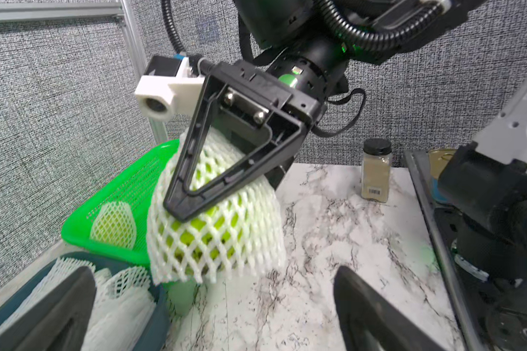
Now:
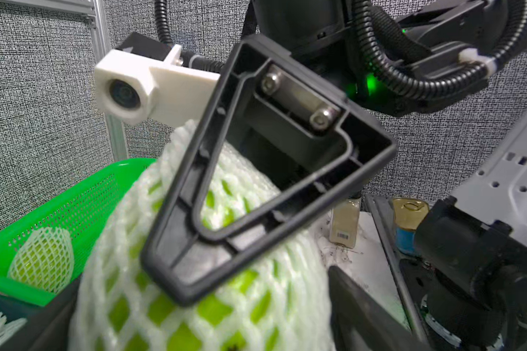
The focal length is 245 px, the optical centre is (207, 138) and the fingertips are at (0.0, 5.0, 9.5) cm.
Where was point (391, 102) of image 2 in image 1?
[370, 53]
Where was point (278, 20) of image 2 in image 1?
[258, 18]
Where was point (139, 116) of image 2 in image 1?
[168, 116]
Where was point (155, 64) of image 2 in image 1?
[171, 81]
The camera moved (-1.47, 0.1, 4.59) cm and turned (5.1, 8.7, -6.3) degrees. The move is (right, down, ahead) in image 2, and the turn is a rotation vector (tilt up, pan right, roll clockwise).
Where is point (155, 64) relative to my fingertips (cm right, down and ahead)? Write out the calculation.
Match in image 1: (171, 81)
Lens distortion: small, but non-square pixels can throw off triangulation
Depth ~ 13.4 cm
Right of the camera ~ -2.9 cm
Down from the camera ~ -3.8 cm
Offset = (right, down, depth) - fingertips = (-2.9, -3.8, 13.4) - (0.0, 5.0, 9.5) = (-2.9, -8.8, 3.9) cm
If I closed now, would that point be between the fingertips? no
